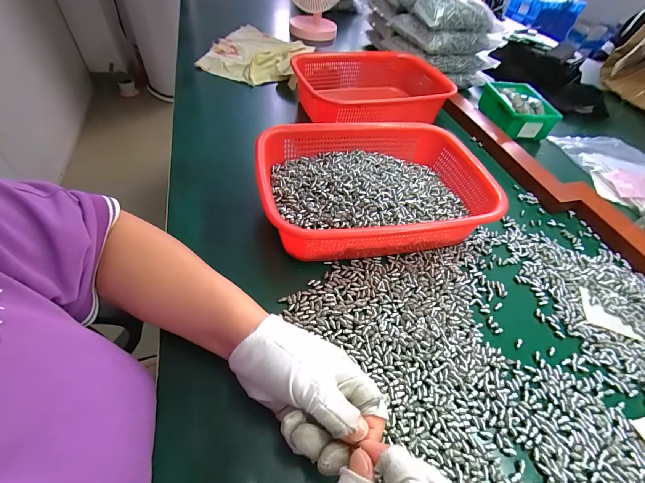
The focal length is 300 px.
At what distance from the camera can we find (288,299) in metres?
0.322

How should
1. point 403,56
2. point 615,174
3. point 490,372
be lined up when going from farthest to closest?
point 403,56 > point 615,174 > point 490,372

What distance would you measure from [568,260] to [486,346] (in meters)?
0.189

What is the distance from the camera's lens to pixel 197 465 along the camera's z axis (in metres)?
0.224

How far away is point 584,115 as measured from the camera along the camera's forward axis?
697mm

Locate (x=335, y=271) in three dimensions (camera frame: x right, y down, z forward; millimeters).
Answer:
(15, 34, 353)

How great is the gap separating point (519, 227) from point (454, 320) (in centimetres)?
20.8

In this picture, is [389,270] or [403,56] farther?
[403,56]

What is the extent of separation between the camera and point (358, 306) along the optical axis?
32.6cm

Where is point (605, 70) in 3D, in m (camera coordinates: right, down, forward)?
(0.735, -0.445, 0.792)

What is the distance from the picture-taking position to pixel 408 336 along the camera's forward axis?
30.5cm

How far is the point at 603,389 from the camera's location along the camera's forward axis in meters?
0.294

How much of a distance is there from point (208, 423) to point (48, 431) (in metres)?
0.107

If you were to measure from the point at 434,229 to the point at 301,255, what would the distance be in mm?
145

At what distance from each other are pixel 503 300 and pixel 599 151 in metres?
0.469

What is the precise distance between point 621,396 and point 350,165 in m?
0.375

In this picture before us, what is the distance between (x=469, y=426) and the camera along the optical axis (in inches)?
10.31

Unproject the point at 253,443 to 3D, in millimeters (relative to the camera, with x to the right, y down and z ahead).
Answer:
(-56, 164, 247)

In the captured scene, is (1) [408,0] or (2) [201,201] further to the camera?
(1) [408,0]

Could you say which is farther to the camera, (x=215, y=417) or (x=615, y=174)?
(x=615, y=174)

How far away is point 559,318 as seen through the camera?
342 millimetres

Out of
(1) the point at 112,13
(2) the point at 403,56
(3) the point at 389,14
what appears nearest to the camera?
(2) the point at 403,56

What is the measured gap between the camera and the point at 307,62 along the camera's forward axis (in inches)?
23.56
